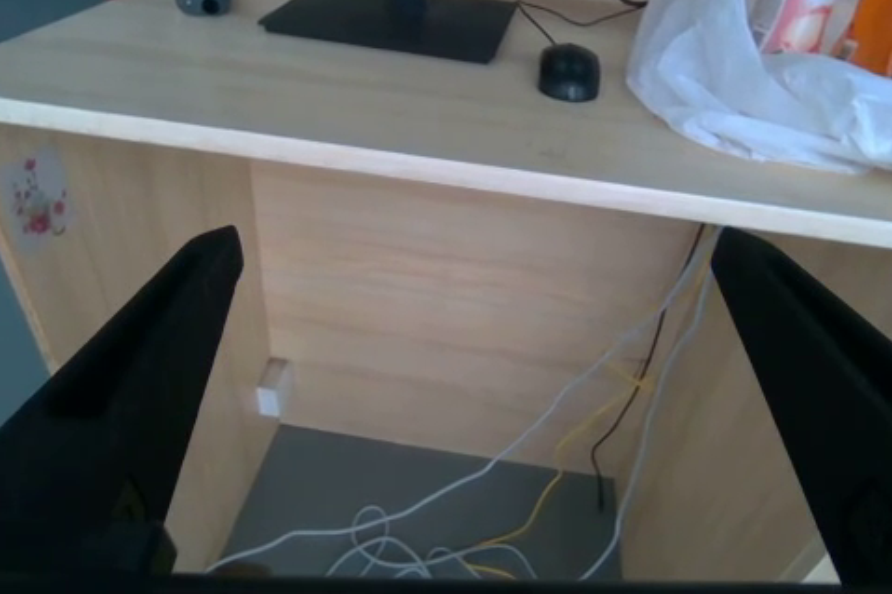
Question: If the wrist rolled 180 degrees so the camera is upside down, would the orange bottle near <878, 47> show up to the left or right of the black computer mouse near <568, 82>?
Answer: left

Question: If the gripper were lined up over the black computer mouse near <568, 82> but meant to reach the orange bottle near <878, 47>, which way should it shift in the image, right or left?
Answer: right

